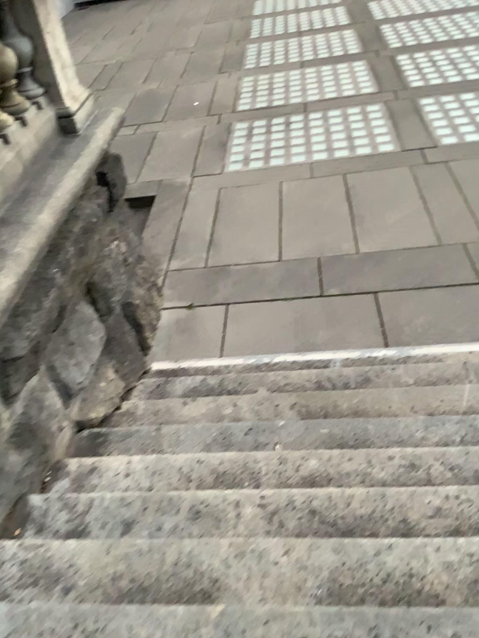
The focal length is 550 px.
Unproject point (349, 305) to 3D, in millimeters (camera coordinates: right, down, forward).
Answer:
(939, -115, 4711)

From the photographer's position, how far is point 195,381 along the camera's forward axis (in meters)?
4.04

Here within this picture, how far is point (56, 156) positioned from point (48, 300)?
1.01m

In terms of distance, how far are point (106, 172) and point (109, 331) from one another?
115cm

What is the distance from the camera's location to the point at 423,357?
13.0 feet

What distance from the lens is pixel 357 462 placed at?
2713mm

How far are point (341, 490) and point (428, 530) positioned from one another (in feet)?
1.39

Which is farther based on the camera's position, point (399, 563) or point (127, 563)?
point (127, 563)

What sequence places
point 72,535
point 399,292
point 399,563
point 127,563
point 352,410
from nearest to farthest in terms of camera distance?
1. point 399,563
2. point 127,563
3. point 72,535
4. point 352,410
5. point 399,292

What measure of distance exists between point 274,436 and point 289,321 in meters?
1.78

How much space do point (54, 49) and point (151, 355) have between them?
7.45 ft

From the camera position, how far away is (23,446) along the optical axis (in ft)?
8.58

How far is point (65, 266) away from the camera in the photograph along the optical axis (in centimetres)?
300

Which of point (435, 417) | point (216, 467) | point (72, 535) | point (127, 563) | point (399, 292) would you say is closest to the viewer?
point (127, 563)

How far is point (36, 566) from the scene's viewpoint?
2191 millimetres

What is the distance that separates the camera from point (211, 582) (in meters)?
2.01

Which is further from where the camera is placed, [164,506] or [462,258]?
[462,258]

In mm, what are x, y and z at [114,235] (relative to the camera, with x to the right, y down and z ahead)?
(-880, -591, 3884)

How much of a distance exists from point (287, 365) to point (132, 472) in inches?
65.1

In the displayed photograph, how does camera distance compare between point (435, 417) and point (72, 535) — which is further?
point (435, 417)

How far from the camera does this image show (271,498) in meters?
2.48

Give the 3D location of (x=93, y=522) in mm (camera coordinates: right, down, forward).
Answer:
(-642, 896, 2452)

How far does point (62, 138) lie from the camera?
3.46 m
